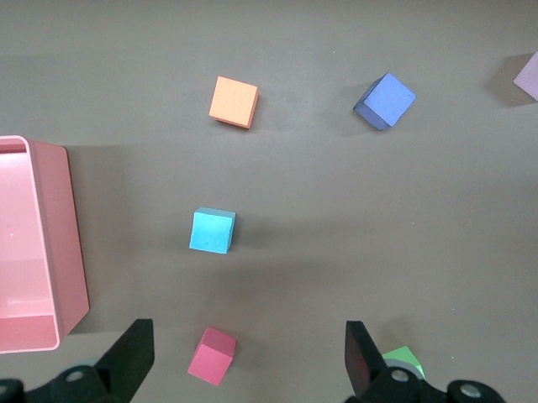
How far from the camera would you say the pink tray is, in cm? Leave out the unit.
47.6
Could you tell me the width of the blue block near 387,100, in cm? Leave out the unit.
7.5
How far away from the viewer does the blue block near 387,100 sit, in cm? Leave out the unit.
49.1
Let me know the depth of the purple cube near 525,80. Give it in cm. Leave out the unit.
55.1
